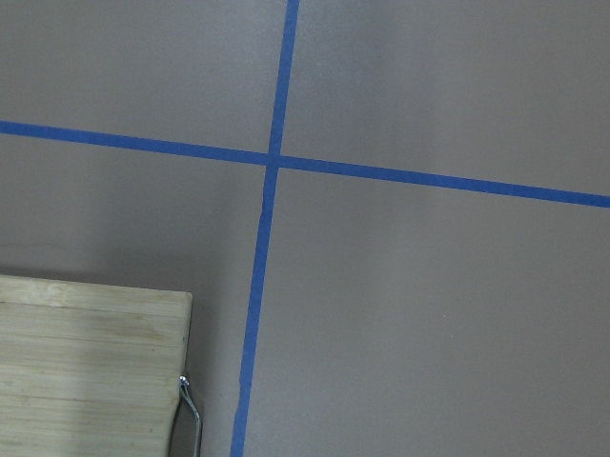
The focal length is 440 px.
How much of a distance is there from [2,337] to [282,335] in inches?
8.27

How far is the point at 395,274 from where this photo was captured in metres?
0.368

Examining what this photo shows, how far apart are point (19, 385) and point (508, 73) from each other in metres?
0.470

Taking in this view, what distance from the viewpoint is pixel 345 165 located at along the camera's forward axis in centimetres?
37.2

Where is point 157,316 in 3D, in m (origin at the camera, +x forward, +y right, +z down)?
(0.336, -0.113, 0.068)

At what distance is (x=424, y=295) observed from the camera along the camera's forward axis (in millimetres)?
369

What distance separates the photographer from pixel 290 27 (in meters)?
0.378

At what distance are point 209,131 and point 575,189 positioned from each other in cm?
31.9

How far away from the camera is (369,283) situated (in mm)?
366

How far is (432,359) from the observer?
365mm

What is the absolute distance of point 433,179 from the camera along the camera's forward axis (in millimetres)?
376

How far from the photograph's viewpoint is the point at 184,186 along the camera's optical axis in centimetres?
36.2

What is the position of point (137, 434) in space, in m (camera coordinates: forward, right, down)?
(0.328, -0.126, 0.155)

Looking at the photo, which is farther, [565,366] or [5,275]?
[565,366]

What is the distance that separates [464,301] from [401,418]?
0.109m

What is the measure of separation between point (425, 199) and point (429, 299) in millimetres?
84

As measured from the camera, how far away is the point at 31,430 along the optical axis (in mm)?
324

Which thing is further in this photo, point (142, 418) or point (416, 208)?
point (416, 208)

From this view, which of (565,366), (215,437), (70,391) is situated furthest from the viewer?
(565,366)

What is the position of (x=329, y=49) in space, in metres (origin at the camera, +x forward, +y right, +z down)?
(0.379, 0.020, -0.153)

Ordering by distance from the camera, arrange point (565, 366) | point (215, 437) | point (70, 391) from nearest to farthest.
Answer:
point (70, 391) < point (215, 437) < point (565, 366)

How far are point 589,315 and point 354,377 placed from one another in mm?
209

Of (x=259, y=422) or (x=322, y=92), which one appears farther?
(x=322, y=92)
